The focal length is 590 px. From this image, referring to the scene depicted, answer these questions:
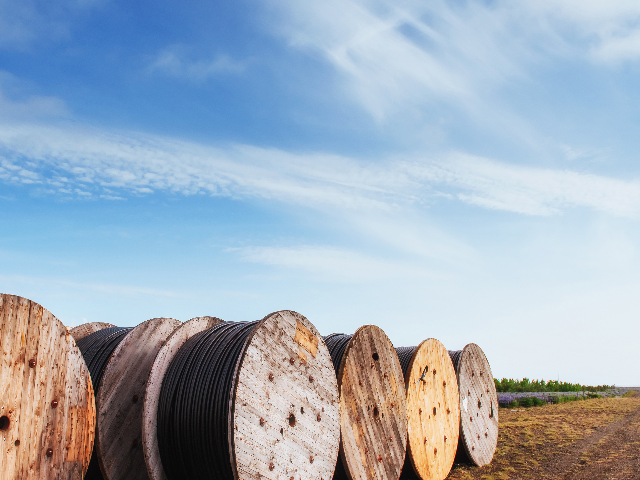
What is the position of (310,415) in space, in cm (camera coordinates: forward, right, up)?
(698, -13, -210)

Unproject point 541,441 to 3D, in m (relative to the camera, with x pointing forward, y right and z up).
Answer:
(14.94, 5.34, -4.97)

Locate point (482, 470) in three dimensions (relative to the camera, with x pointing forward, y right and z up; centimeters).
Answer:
(1124, 298, -432)

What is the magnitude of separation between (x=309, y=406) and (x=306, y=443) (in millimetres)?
426

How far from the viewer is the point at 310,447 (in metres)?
6.91

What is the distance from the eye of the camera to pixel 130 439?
6.89m

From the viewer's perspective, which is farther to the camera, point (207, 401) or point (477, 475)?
point (477, 475)

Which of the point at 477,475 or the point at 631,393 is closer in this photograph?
the point at 477,475

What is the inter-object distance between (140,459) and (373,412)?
3305 millimetres

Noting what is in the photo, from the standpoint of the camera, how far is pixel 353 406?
8054mm

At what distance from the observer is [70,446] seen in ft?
19.7

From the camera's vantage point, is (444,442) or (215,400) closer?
(215,400)

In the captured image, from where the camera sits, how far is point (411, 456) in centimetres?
928

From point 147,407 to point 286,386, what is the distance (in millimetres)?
1614

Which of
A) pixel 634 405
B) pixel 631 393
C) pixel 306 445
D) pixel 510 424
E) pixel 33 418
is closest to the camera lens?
pixel 33 418

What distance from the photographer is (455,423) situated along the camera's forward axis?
36.2ft

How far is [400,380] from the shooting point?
30.1 ft

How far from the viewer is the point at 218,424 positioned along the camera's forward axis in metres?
6.00

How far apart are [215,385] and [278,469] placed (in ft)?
3.87

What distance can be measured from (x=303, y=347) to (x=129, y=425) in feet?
7.64

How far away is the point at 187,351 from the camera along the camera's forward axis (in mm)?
6981

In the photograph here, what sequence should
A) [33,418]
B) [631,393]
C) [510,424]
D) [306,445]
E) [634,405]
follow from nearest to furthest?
[33,418]
[306,445]
[510,424]
[634,405]
[631,393]

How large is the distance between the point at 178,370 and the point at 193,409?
2.04ft
